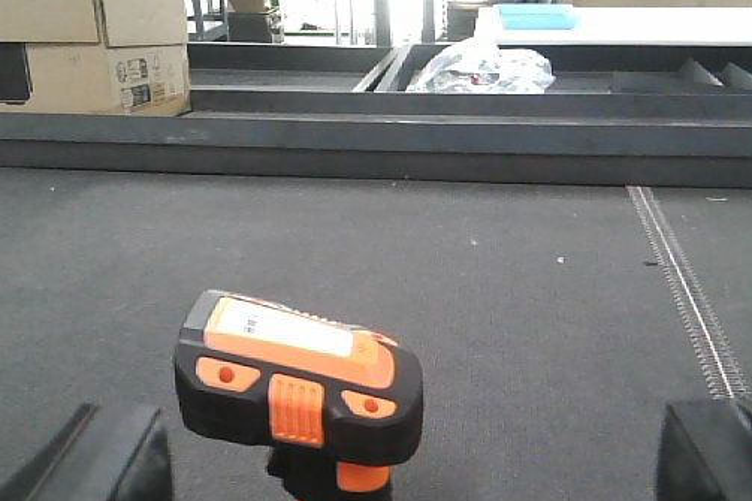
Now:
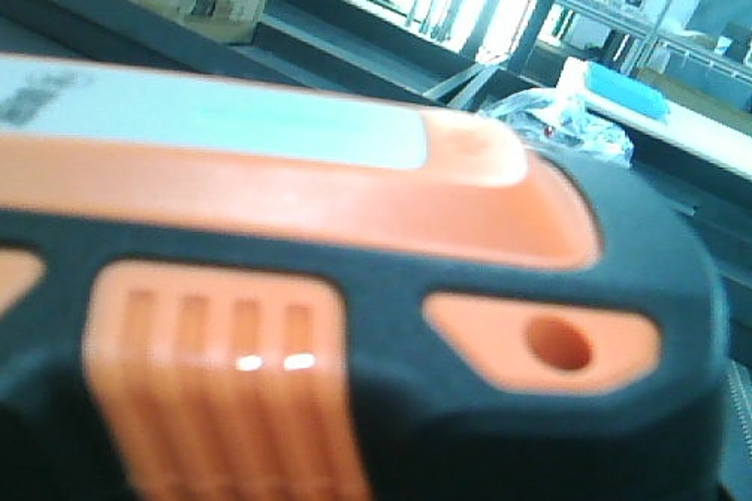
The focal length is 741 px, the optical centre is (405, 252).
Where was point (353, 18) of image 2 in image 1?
[275, 56]
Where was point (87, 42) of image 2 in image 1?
[66, 158]
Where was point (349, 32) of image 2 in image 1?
[277, 68]
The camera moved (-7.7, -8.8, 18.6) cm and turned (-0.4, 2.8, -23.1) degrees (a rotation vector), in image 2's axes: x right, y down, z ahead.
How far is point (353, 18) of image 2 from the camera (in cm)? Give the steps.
In image 1: (275, 56)
Lens distortion: small
Corrected for the turn = (275, 56) rotated by (0.4, -2.8, 23.1) degrees = (328, 6)
Parallax in x = 328 − 353 = -25 px
Pixels from centre = 328 − 405 = -77 px
Depth = (focal length × move right − pixels from centre × move ahead) ÷ parallax = (741 × (-7.7) − (-77) × 18.6) ÷ (-25) = (-5705.7 − (-1432.2)) ÷ (-25) = -4273.5 ÷ (-25) = 170.9 cm
